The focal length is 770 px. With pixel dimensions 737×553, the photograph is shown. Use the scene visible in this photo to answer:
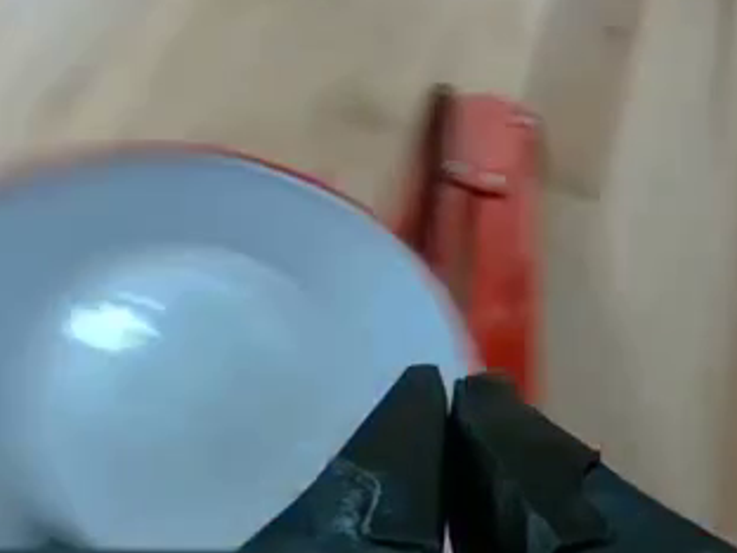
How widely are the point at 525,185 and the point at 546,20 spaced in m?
0.103

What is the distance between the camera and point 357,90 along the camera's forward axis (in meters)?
0.334

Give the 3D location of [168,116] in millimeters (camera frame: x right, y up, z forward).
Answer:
(-84, 67, 323)

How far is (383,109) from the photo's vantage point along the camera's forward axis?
329 mm

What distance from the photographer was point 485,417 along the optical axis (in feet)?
0.279

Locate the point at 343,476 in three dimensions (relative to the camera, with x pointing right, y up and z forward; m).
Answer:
(-0.002, -0.018, 0.071)

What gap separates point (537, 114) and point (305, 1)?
121mm

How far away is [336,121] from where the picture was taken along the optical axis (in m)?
0.325

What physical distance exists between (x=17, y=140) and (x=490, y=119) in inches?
7.70

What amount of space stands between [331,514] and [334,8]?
1.075 ft

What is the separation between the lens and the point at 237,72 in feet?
1.102

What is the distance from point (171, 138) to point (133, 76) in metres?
0.039

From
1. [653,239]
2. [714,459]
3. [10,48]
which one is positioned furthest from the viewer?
[10,48]

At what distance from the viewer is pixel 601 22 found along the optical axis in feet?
1.183

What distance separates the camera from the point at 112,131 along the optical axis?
0.318 metres

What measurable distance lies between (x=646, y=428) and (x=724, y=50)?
0.195 metres

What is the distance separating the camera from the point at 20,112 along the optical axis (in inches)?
12.65

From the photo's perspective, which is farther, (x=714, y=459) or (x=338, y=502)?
(x=714, y=459)

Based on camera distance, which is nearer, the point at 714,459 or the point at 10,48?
the point at 714,459

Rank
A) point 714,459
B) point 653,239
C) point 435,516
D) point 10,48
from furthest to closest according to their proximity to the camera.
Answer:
point 10,48, point 653,239, point 714,459, point 435,516

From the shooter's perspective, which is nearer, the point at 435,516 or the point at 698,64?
the point at 435,516

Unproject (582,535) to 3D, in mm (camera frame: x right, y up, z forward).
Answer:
(17, -20, 60)

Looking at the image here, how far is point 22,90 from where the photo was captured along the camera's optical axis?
32.7 cm
